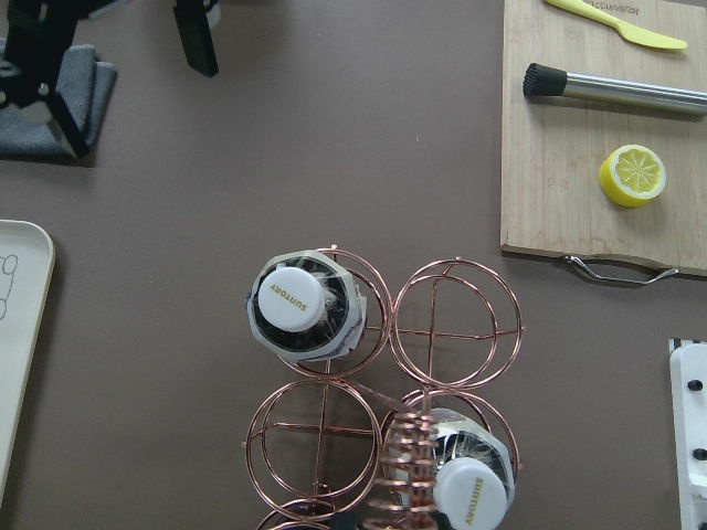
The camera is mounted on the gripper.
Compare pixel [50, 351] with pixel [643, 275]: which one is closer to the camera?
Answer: pixel [50, 351]
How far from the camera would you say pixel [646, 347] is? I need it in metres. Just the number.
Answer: 0.490
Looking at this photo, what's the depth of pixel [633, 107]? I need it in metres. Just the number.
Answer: 0.557
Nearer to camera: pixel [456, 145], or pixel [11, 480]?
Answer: pixel [11, 480]
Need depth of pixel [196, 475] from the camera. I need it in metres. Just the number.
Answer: 0.426
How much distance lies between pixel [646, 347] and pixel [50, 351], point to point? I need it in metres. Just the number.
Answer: 0.545
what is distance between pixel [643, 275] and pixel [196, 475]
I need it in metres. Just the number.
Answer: 0.458
